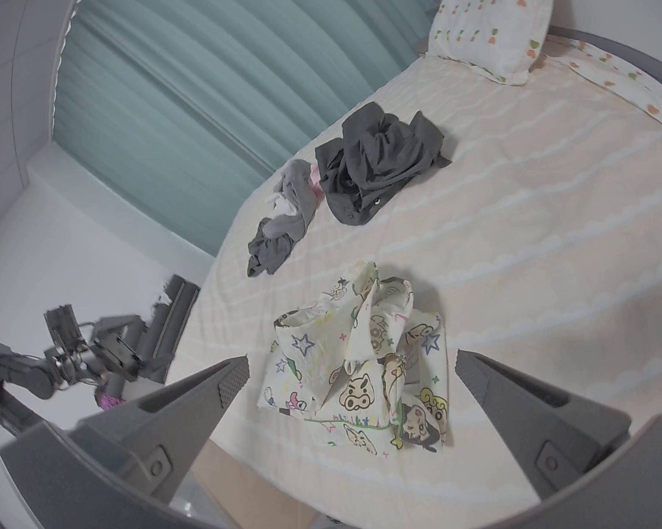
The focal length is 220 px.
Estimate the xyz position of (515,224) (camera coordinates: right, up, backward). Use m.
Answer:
(0.223, 0.046, -0.213)

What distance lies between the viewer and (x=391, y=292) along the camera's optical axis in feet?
0.818

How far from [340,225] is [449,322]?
328 millimetres

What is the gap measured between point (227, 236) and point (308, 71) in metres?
1.207

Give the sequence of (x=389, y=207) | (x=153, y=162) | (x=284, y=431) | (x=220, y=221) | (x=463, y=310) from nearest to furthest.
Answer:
(x=463, y=310) → (x=284, y=431) → (x=389, y=207) → (x=153, y=162) → (x=220, y=221)

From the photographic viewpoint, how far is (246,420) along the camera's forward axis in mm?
392

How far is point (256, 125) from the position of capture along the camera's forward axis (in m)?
1.364

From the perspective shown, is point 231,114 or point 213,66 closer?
point 213,66

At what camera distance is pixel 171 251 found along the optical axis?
7.866ft

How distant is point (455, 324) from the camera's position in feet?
0.721

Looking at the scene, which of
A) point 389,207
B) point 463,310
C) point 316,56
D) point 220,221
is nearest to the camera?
point 463,310

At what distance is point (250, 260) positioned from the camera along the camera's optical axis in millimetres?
699

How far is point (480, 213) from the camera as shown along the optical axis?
25.6cm

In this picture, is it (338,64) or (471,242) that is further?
(338,64)

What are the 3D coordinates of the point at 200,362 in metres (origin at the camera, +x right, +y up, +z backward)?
(-0.471, -0.357, -0.707)

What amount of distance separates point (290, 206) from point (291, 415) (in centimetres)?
52.0

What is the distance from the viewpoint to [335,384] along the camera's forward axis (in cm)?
26.3

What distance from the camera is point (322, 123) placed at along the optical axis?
4.357 feet

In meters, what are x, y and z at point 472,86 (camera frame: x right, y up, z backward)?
(0.348, 0.440, -0.382)

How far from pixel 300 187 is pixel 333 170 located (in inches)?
6.77

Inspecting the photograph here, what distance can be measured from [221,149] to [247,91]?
53.4 centimetres

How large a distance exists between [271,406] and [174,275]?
2.730 m

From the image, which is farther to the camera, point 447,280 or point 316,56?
point 316,56
